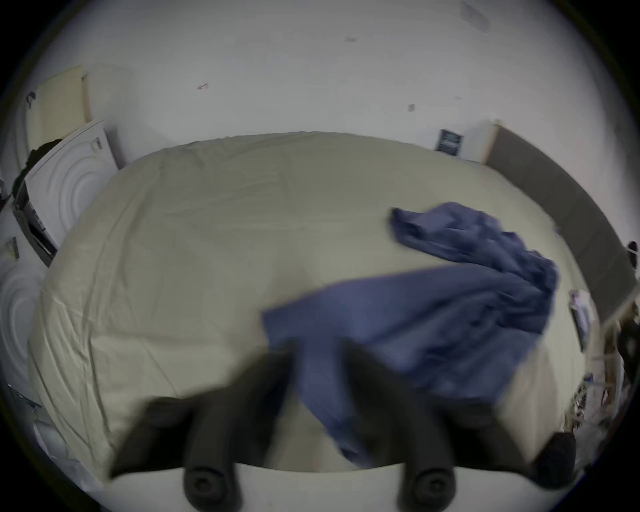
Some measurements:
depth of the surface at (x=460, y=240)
26.2 cm.
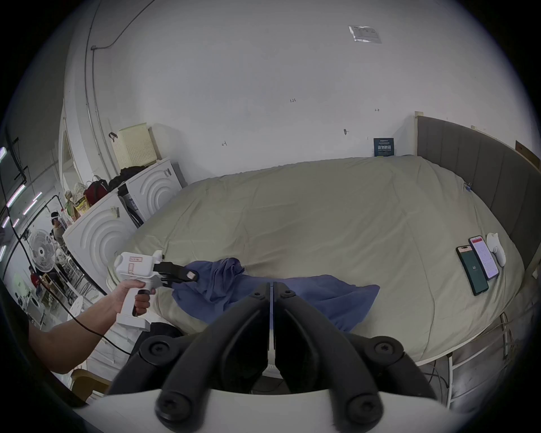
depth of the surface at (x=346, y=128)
96.9 cm.
